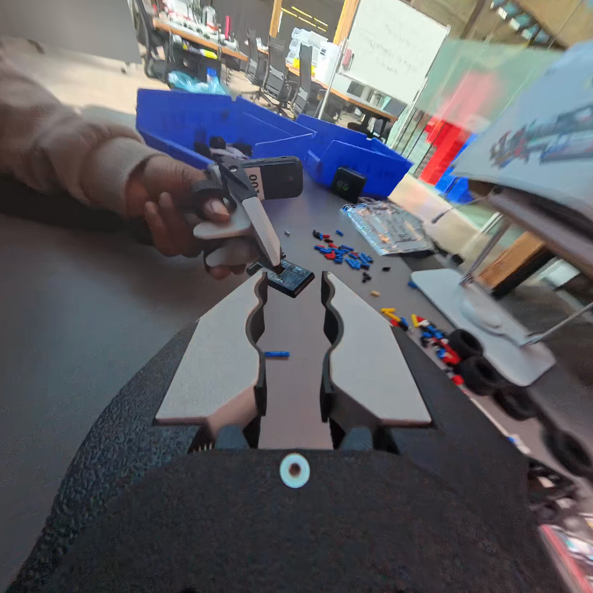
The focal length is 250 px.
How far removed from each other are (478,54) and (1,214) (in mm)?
5708

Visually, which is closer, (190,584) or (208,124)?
(190,584)

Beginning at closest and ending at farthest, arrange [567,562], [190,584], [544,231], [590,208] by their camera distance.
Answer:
[190,584] < [567,562] < [590,208] < [544,231]

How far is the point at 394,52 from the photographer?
2366 mm

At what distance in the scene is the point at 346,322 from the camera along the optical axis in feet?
0.31

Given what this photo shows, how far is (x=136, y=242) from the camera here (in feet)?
0.95

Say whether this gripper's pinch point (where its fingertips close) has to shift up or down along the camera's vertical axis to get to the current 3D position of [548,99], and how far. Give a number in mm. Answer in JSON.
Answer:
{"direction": "up", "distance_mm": 252}

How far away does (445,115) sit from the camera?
412.9 cm

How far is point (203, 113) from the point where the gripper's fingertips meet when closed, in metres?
0.54

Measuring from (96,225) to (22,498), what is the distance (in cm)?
24.9

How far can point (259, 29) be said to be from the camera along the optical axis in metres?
4.71

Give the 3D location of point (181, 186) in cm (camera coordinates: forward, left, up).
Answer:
(22.6, 10.5, 10.0)

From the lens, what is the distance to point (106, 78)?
2974mm

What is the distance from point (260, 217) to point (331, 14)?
6.85 m

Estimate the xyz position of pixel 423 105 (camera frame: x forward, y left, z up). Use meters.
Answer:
(4.415, -2.256, 3.390)

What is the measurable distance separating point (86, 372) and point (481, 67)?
5.63 meters

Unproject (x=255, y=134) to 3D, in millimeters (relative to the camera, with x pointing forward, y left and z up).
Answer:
(607, 100, 395)

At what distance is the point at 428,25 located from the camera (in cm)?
227.6

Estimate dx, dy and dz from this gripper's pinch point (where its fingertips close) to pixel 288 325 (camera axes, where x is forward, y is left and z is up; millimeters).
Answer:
(122, 8, -47)

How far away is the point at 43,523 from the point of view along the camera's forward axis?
0.416 ft

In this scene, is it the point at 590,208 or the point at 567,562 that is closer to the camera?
the point at 567,562

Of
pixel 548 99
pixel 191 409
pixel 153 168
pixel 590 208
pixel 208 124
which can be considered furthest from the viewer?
pixel 208 124

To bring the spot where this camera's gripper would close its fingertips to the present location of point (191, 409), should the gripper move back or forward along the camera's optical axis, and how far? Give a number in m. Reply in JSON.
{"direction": "back", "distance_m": 0.088}

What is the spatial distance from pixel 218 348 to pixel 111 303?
20.1 centimetres

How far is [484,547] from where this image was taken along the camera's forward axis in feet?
0.13

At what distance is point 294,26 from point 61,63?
13.372 ft

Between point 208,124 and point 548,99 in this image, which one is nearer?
point 548,99
